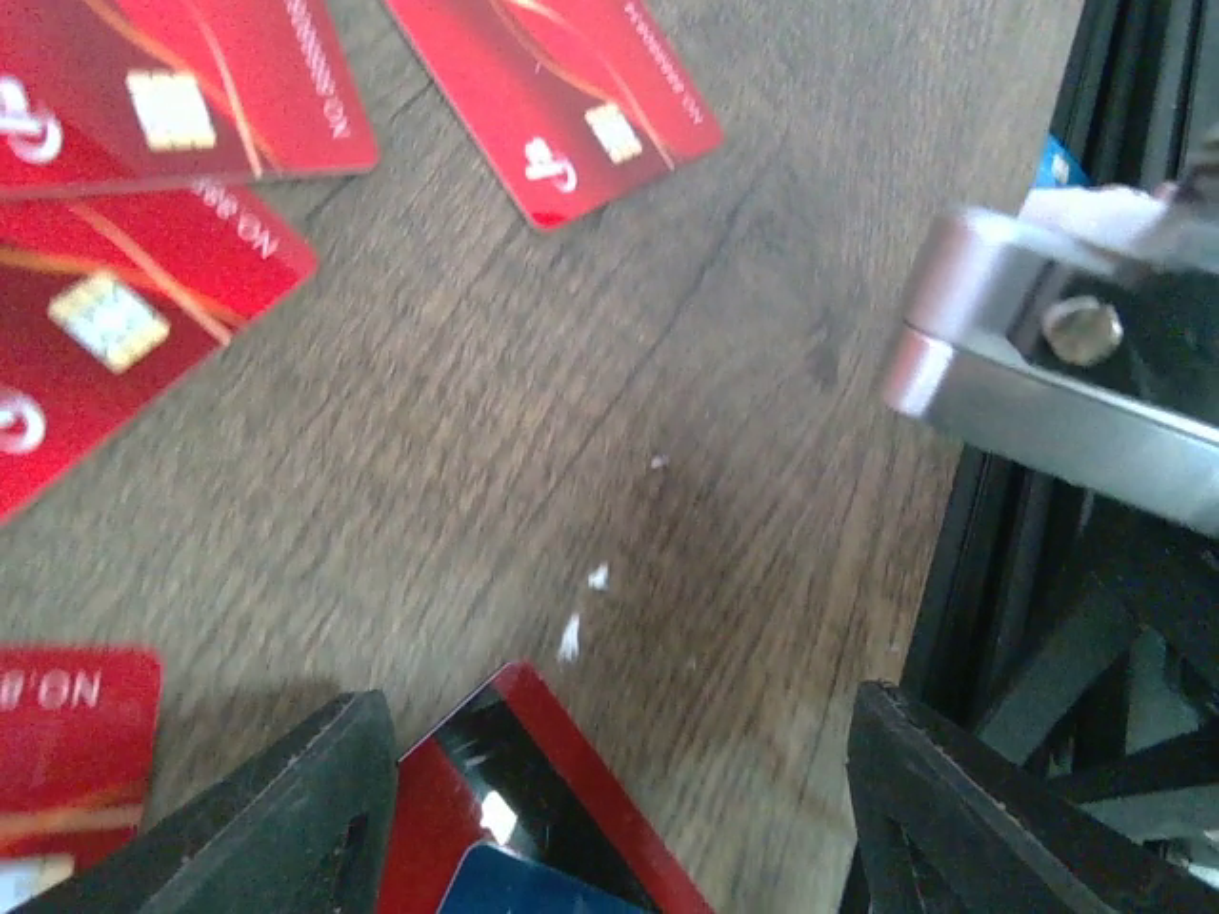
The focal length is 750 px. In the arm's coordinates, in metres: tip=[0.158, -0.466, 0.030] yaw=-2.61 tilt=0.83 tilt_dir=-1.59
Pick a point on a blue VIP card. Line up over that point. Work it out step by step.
Blue VIP card: at (492, 884)
Going straight down, the gripper lands at: (555, 723)
Offset right in the picture ~ -0.010 m
Offset up in the picture ~ -0.021 m
Picture right, in the arm's axes = (cos(yaw), sin(yaw)) = (cos(-2.61), sin(-2.61)) = (-0.862, -0.507)
Picture up, in the arm's axes = (-sin(yaw), cos(yaw)) = (0.507, -0.862)
Move = offset right * picture right + offset up * picture up = -0.010 * (-0.862, -0.507) + (-0.021) * (0.507, -0.862) = (-0.002, 0.023) m
Target = tip + move = (0.158, -0.466) + (-0.002, 0.023) = (0.156, -0.443) m
Length of the move = sqrt((-0.002)**2 + 0.023**2) = 0.023 m
Lined up before the move (within 0.02 m)? 0.023 >= 0.02, so no
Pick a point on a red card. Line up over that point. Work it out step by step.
Red card: at (574, 94)
Going straight down, the gripper lands at: (555, 723)
Offset right in the picture ~ 0.001 m
Offset up in the picture ~ 0.111 m
Picture right, in the arm's axes = (cos(yaw), sin(yaw)) = (cos(-2.61), sin(-2.61)) = (-0.862, -0.507)
Picture up, in the arm's axes = (-sin(yaw), cos(yaw)) = (0.507, -0.862)
Move = offset right * picture right + offset up * picture up = 0.001 * (-0.862, -0.507) + 0.111 * (0.507, -0.862) = (0.055, -0.096) m
Target = tip + move = (0.158, -0.466) + (0.055, -0.096) = (0.213, -0.562) m
Length of the move = sqrt(0.055**2 + (-0.096)**2) = 0.111 m
Lined up before the move (within 0.02 m)? 0.111 >= 0.02, so no
